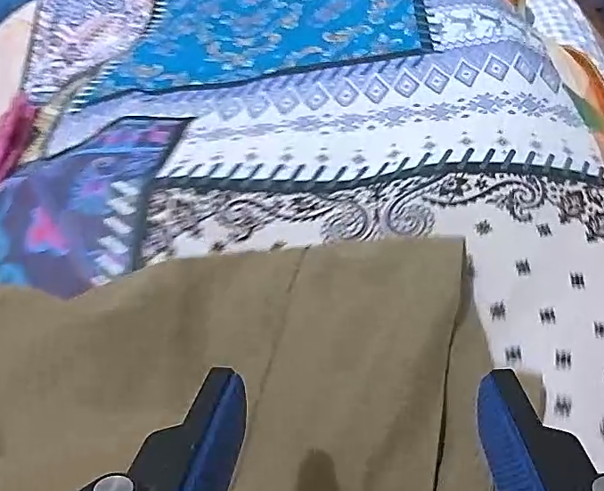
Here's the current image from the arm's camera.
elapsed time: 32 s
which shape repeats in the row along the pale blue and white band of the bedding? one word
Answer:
Diamonds
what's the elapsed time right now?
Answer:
32 seconds
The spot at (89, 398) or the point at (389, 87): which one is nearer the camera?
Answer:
The spot at (89, 398).
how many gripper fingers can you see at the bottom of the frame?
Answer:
There are two gripper fingers.
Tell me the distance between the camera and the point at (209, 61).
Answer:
Roughly 14.8 in.
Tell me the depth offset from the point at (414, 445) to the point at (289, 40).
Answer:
Roughly 8.4 in.
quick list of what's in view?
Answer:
tan cloth, patchwork-print fabric, gripper fingers
